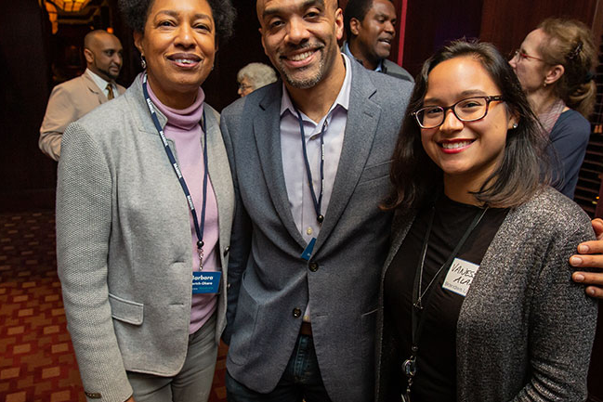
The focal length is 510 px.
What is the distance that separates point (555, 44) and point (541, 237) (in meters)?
1.60

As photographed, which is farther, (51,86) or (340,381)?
(51,86)

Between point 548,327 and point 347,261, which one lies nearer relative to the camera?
point 548,327

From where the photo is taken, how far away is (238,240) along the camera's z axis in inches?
65.5

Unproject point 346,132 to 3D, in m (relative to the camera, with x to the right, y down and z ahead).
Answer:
(0.13, -0.19, 1.45)

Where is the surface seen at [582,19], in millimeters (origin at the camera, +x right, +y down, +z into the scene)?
(1412, -912, 2642)

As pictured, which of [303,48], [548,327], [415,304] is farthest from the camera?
[303,48]

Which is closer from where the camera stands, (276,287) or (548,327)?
(548,327)

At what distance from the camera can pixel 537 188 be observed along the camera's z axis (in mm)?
1138

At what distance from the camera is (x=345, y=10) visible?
3.18m

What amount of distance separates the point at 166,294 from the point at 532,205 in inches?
36.7

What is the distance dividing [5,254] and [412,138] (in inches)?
190

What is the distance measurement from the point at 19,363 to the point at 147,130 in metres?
2.38

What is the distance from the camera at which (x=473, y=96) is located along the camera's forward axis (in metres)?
1.15

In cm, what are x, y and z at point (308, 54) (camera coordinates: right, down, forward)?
(2, -41, 146)

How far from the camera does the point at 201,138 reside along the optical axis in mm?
1528

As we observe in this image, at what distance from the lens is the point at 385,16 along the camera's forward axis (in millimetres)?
3033

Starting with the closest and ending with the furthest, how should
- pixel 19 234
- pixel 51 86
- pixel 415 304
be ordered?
pixel 415 304, pixel 19 234, pixel 51 86

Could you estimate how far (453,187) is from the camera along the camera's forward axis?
126 centimetres

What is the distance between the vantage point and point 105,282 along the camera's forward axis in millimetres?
1350

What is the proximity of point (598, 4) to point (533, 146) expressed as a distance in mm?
1864

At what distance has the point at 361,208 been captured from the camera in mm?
1441

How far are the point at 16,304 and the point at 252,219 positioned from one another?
3.16m
